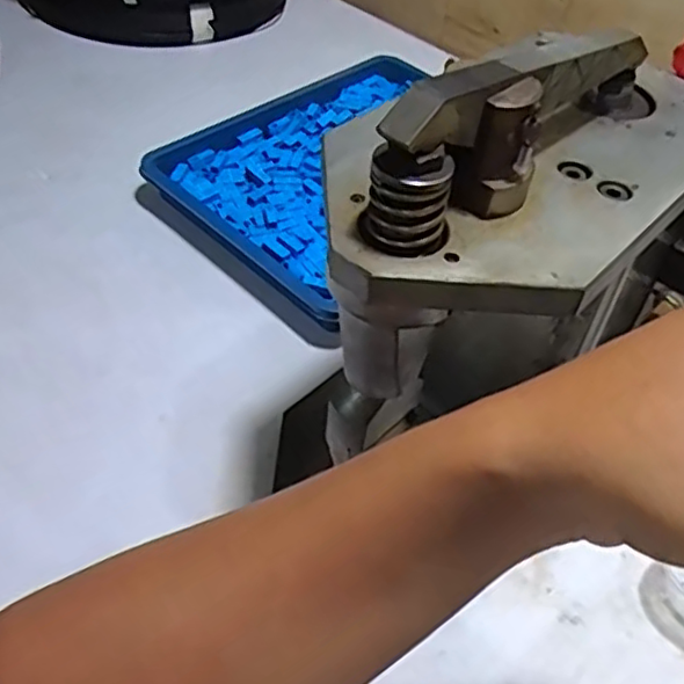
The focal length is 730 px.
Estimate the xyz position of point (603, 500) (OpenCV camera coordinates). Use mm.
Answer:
(68, 41, 193)

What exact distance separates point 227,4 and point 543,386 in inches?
28.27

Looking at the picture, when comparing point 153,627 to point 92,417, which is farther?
point 92,417

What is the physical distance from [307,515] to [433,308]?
0.09 m

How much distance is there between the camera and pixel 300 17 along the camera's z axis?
88.3 centimetres

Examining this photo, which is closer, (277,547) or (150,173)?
(277,547)

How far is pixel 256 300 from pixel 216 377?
74 millimetres

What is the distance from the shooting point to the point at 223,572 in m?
0.25

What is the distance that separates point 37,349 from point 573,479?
39.6cm

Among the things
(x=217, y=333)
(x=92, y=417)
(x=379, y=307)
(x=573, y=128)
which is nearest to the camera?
(x=379, y=307)

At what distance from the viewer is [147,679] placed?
0.26 meters

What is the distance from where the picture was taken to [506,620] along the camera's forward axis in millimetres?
404

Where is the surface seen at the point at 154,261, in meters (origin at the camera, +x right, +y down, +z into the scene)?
(-0.145, -0.064, 0.567)

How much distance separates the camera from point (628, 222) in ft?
0.96

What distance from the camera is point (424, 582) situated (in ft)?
0.78

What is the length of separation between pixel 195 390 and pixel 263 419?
5.1 cm

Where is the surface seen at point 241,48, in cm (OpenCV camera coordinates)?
(-11.9, -34.8, 83.2)

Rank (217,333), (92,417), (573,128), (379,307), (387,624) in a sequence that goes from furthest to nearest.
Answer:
(217,333) → (92,417) → (573,128) → (379,307) → (387,624)

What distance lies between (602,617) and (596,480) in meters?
0.26

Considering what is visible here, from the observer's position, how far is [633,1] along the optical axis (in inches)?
30.59

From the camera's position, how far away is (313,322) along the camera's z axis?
20.43 inches

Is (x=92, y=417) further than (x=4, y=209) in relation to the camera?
No

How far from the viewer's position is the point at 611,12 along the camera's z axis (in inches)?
31.15
